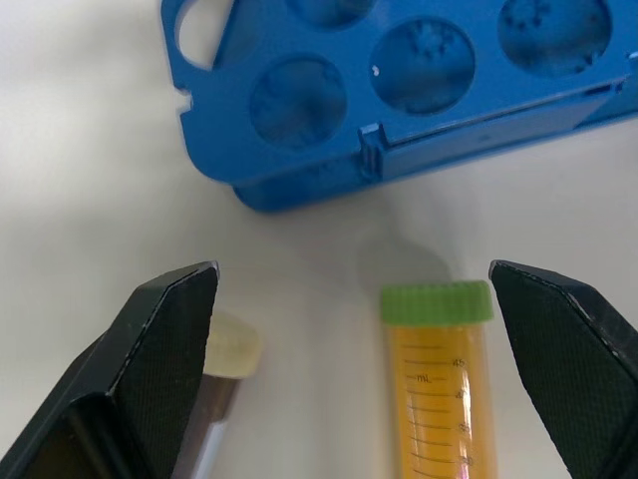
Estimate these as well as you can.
Along the camera's viewing axis, the spot at pixel (353, 60) is 11 centimeters out.
Along the camera's viewing axis, the spot at pixel (252, 100) is 12 centimeters out.
Along the camera's viewing axis, the spot at pixel (181, 65) is 12 centimeters out.
Along the camera's viewing axis, the spot at pixel (489, 459) is 12 centimeters out.
Along the camera's viewing axis, the spot at pixel (587, 327) is 7 centimeters out.
Along the camera's viewing axis, the spot at pixel (478, 396) is 12 centimeters out.
The spot at pixel (434, 411) lies at roughly 11 centimeters from the camera.
